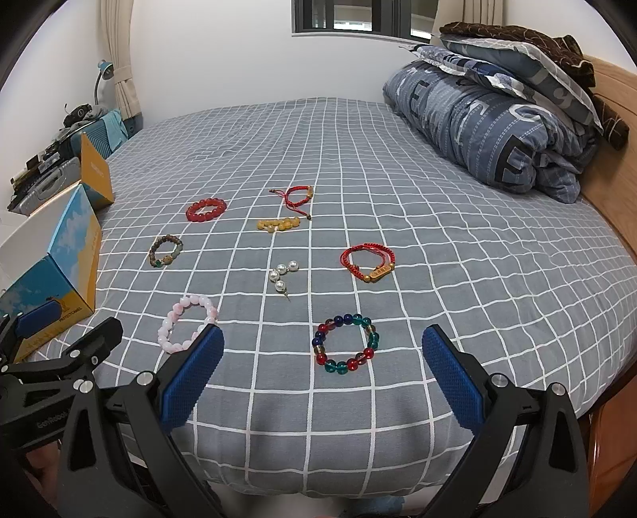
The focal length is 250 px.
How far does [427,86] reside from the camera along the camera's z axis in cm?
62.7

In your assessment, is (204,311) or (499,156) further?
(499,156)

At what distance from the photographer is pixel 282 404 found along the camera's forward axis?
16.7 cm

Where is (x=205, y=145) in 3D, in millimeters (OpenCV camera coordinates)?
(-433, -414, 743)

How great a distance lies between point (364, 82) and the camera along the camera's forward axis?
0.986 metres

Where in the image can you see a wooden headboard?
[613, 167]

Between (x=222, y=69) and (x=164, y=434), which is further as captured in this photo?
(x=222, y=69)

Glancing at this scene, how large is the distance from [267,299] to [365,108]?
105.5 cm

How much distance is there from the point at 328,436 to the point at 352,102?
1.238 meters

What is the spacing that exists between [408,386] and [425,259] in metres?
0.169

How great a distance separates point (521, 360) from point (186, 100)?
5.253 feet

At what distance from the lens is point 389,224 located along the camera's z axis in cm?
35.0

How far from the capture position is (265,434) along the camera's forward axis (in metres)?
0.148

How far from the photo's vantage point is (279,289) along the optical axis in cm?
26.1

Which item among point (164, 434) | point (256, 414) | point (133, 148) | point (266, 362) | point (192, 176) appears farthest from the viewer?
point (133, 148)

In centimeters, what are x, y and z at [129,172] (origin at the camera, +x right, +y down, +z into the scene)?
(-69.4, -30.8, 62.5)

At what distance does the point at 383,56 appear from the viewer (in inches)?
34.48

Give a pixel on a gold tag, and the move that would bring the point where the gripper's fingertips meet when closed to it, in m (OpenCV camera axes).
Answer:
[382,272], offset (0.063, -0.022, 0.144)

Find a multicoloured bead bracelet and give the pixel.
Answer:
(345, 343)

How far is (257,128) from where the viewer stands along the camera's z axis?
841 millimetres

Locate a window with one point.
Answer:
[358, 17]
